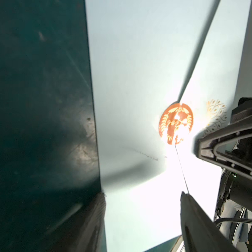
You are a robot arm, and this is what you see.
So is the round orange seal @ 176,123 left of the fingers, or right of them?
With the gripper as reference, the round orange seal @ 176,123 sits to the right.

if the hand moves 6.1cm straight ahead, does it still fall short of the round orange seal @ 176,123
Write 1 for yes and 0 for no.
0

